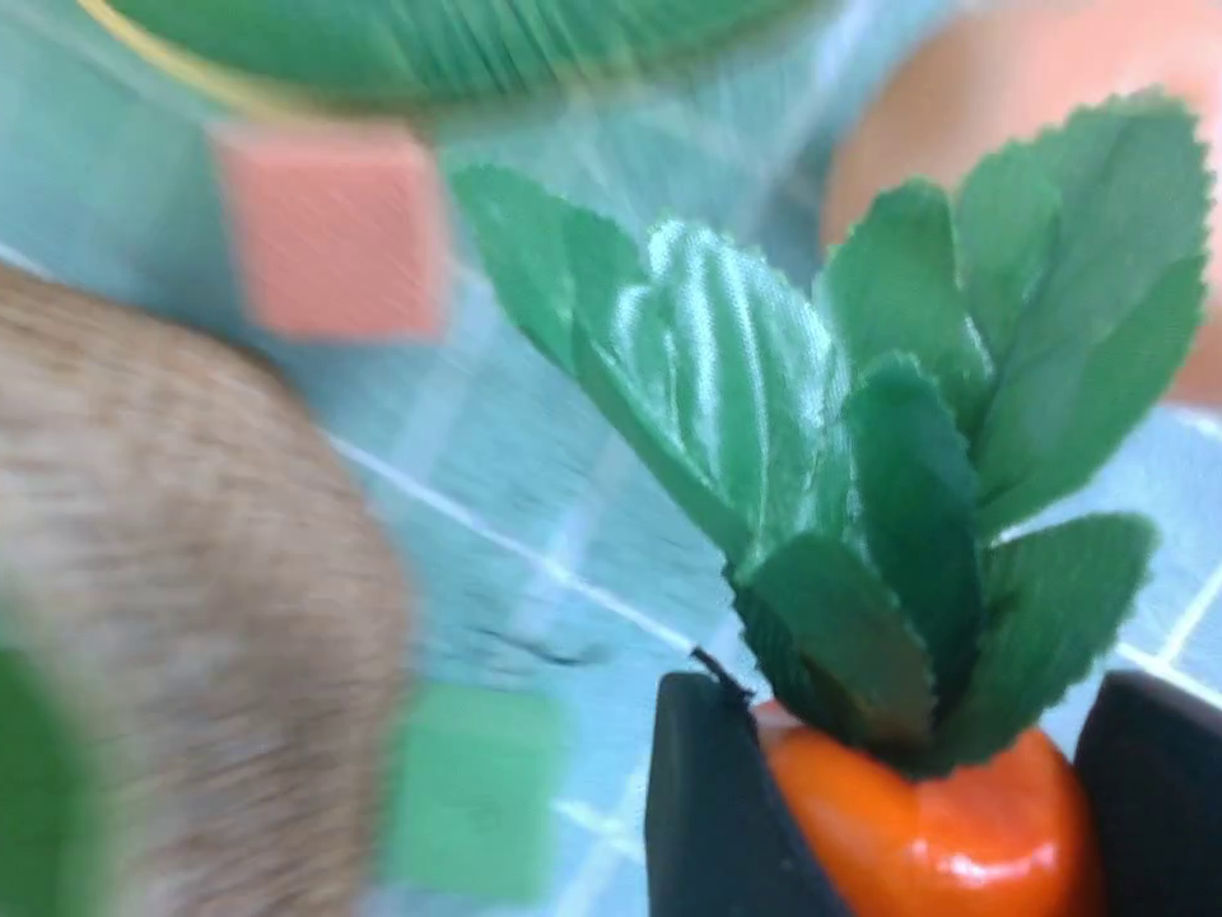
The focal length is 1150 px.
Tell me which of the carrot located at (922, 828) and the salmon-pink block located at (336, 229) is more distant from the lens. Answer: Farther: the salmon-pink block
